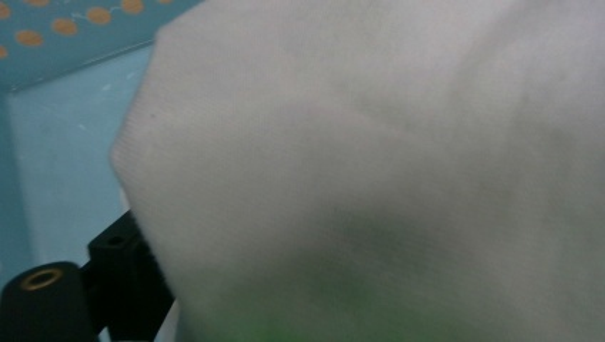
<question>Based on this photo, what's the distance between the point at (26, 50) and the basket floor @ (64, 143)?</question>
<answer>4.2 cm.</answer>
<question>What's the length of the vector from the point at (92, 137) to the point at (70, 185)?</question>
<answer>2.4 cm.</answer>
<question>Where along the depth axis is the basket floor @ (64, 143), counting from the camera?</question>
<answer>14.2 cm.</answer>
